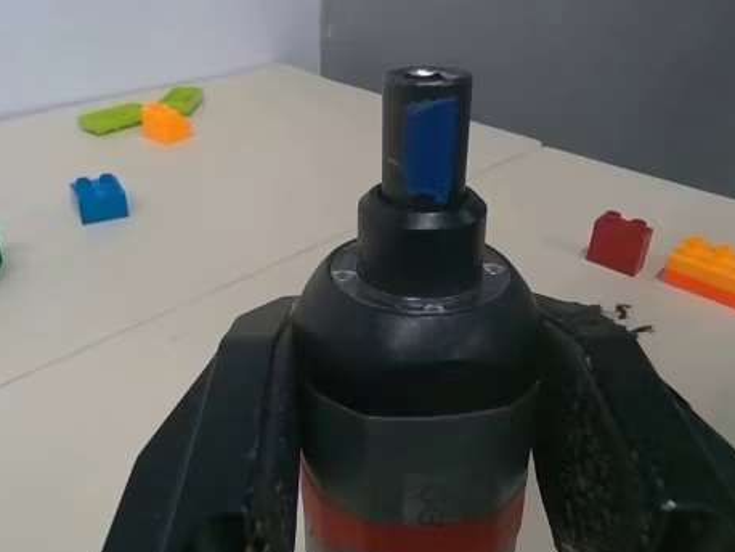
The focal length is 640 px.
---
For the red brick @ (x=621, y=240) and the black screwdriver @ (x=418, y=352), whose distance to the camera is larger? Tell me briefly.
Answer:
Looks like the red brick.
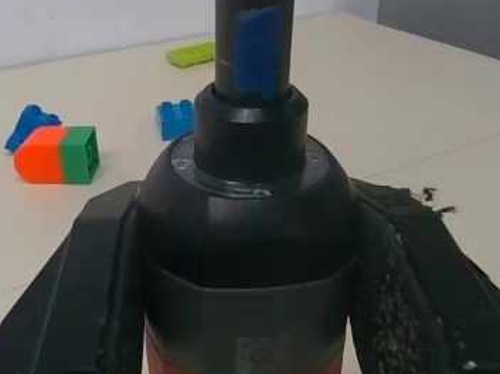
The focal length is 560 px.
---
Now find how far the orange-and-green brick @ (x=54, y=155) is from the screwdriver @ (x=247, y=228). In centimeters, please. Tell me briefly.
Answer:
About 31.3 centimeters, straight-line.
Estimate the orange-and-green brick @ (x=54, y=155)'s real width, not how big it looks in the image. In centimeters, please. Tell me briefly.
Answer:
About 5.5 centimeters, judging by the image.
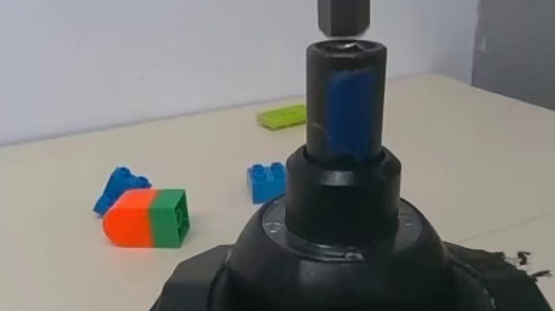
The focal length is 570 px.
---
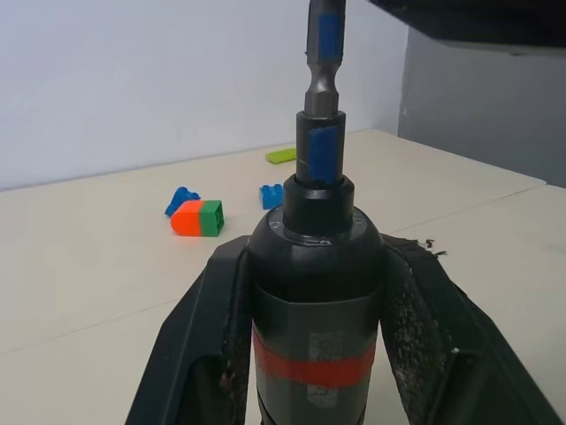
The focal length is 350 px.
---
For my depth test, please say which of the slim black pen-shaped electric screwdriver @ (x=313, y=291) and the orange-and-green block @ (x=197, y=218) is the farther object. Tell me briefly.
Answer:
The orange-and-green block, by depth.
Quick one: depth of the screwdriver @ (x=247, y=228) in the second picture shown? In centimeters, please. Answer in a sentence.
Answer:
It's 7.3 centimeters away.
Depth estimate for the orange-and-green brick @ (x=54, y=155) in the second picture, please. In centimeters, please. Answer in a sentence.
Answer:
It's 36.9 centimeters away.
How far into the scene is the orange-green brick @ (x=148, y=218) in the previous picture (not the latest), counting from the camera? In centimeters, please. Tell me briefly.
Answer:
Close to 36.9 centimeters.
